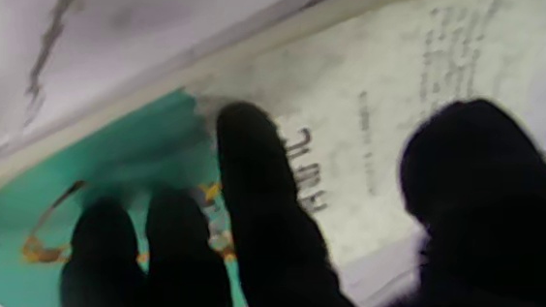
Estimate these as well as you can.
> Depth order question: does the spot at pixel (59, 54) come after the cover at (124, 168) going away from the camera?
No.
